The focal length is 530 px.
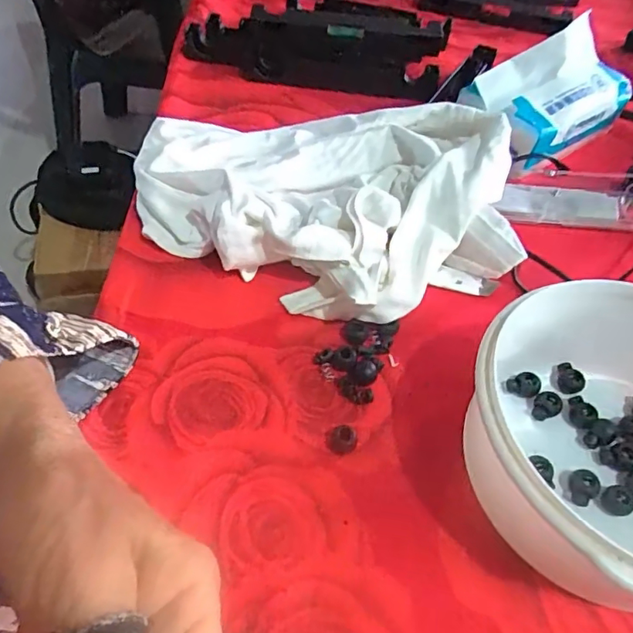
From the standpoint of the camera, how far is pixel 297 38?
0.54 metres

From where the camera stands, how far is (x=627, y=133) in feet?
1.66

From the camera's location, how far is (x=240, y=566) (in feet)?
0.85

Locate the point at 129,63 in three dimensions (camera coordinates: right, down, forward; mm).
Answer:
(-315, -426, 884)

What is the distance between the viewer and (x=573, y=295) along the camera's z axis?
297 millimetres

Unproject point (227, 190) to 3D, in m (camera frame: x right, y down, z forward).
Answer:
(-0.062, -0.088, 0.364)

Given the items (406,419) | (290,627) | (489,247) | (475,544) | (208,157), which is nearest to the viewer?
(290,627)

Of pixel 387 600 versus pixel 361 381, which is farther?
pixel 361 381

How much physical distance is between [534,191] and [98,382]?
376 millimetres

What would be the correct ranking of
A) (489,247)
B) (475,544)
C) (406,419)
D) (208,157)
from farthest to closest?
1. (208,157)
2. (489,247)
3. (406,419)
4. (475,544)

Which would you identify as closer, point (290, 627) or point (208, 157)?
point (290, 627)

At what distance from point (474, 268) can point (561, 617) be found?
22.0 cm

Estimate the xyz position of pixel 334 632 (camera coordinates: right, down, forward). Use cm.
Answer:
(0.8, 14.7, 24.5)

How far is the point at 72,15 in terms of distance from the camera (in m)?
0.85

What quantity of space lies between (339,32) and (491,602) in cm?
51.5

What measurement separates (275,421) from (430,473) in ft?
0.31

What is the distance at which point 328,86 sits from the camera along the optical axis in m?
0.55

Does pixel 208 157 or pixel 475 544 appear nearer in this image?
pixel 475 544

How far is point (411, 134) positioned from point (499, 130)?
0.07 metres

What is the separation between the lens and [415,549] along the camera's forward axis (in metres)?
0.27

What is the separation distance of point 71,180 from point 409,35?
1.899ft

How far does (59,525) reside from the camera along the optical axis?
0.17 m

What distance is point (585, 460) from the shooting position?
12.08 inches
